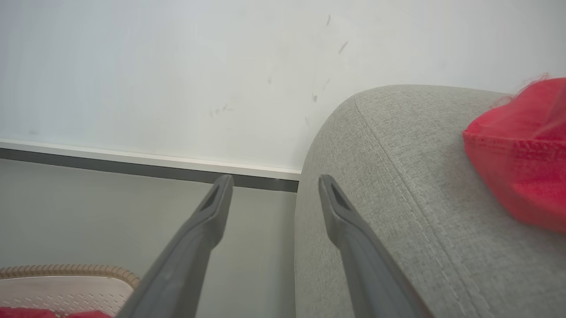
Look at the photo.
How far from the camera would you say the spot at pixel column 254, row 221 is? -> 47.5cm.
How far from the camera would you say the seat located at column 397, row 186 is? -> 13.0cm.
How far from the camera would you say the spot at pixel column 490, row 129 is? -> 10.5cm.
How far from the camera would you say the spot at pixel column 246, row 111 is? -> 42.9cm.
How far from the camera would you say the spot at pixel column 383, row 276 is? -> 6.0cm.
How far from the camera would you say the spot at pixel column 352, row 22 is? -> 32.6cm.
